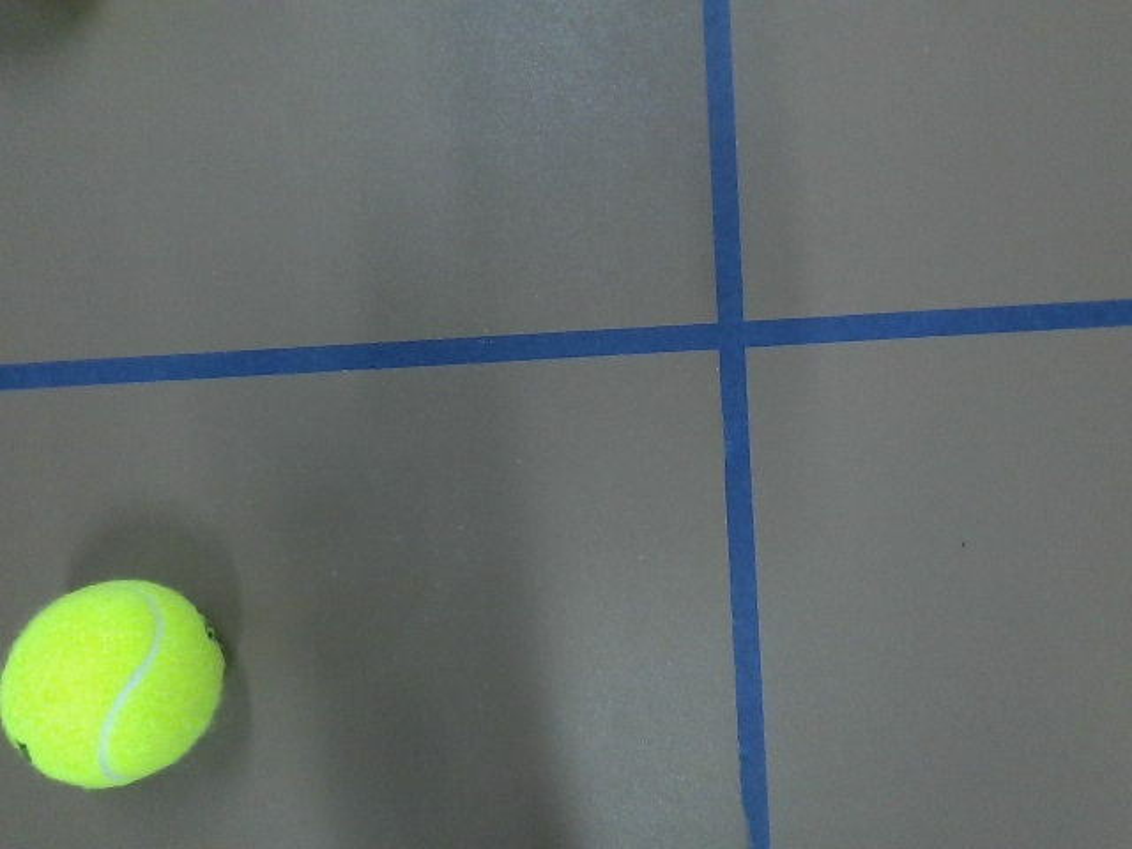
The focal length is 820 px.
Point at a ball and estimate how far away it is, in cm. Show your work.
Pixel: (108, 683)
Endpoints: (44, 609), (180, 758)
Apparent span = sqrt((180 - 44)^2 + (758 - 609)^2) = 202 px
Real span ≈ 6.8 cm
Distance from the camera = focal length * real span / apparent span = 820 * 6.8 / 202 = 27.6 cm
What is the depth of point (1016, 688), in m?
0.315
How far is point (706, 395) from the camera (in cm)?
31.5
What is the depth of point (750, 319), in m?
0.314
